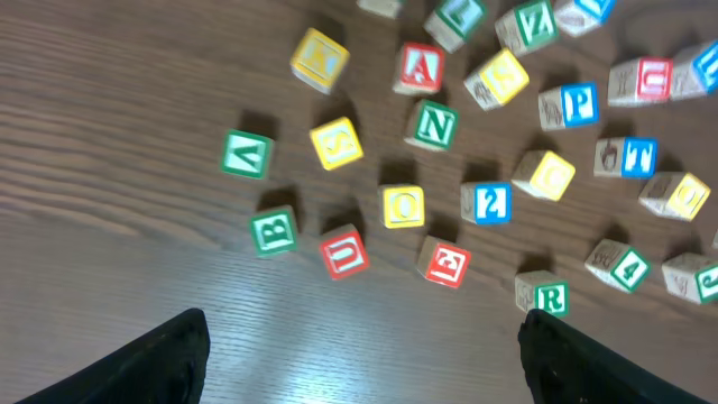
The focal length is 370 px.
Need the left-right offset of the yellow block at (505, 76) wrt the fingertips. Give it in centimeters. 10.7 cm right
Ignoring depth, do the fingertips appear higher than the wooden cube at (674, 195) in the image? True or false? false
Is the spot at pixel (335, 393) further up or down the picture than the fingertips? down
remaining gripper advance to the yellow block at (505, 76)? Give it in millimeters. around 214 mm
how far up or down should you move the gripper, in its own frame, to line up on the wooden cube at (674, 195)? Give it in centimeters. 5.5 cm down
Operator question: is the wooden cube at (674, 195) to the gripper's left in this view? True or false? false
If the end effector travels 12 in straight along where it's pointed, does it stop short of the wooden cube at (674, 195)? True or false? false
